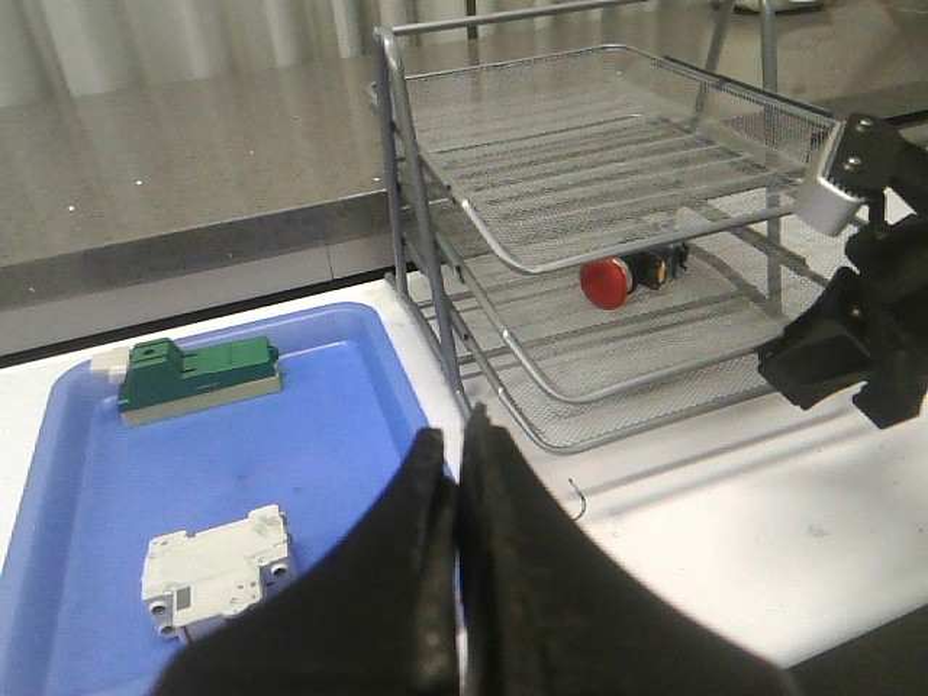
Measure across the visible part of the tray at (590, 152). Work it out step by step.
Actual size ≈ 26.8 cm
Opposite edges: (438, 180), (830, 118)
Apparent size = sqrt((830 - 438)^2 + (180 - 118)^2) = 397 px
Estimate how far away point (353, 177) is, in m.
0.71
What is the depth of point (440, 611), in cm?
7.1
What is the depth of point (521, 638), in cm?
6.6
